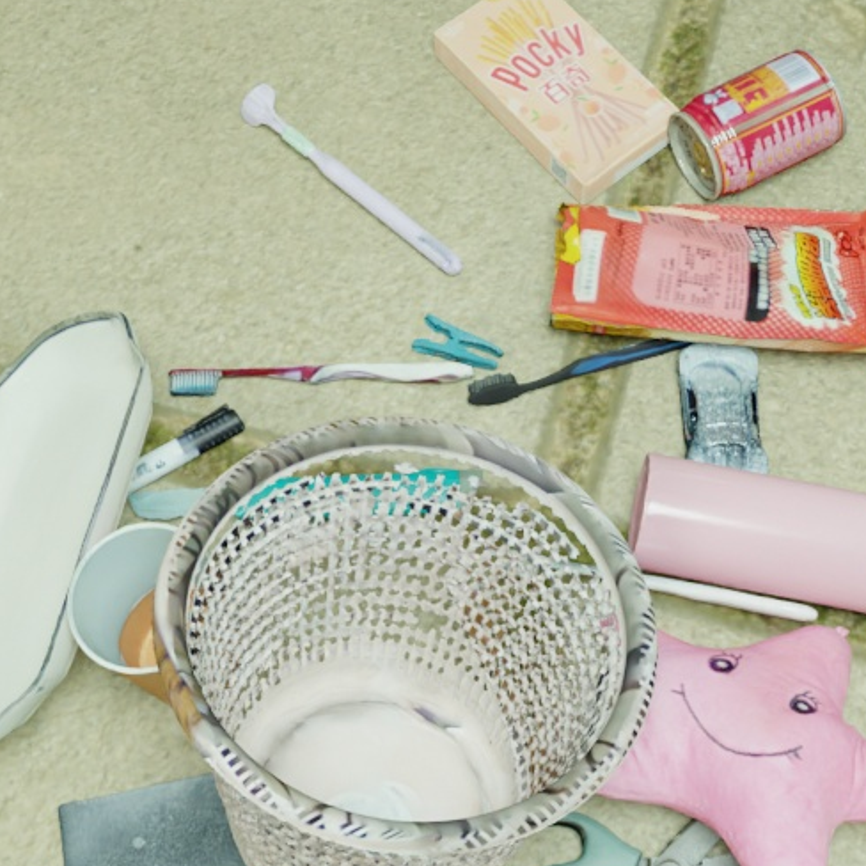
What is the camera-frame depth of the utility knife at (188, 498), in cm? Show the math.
Edge pixels: (129, 507), (480, 473)
Actual size across the view ≈ 20.7 cm
Size in pixels = √((480 − 129)² + (507 − 473)²) = 353 px
Focal length ≈ 1630 px
Depth = focal length × actual size ÷ size in pixels = 1630 × 20.7 ÷ 353 = 95.6 cm
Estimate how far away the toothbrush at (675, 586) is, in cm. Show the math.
Edge pixels: (533, 560), (817, 617)
Actual size across the view ≈ 16.3 cm
Size in pixels = √((817 − 533)² + (617 − 560)²) = 290 px
Depth = focal length × actual size ÷ size in pixels = 1630 × 16.3 ÷ 290 = 91.6 cm
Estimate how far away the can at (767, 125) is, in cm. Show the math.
Edge pixels: (677, 165), (836, 87)
Actual size across the view ≈ 11.1 cm
Size in pixels = √((836 − 677)² + (165 − 87)²) = 177 px
Depth = focal length × actual size ÷ size in pixels = 1630 × 11.1 ÷ 177 = 102.2 cm
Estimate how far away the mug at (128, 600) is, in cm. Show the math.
Edge pixels: (154, 521), (142, 690)
Actual size across the view ≈ 9.0 cm
Size in pixels = √((154 − 142)² + (690 − 521)²) = 169 px
Depth = focal length × actual size ÷ size in pixels = 1630 × 9.0 ÷ 169 = 86.8 cm
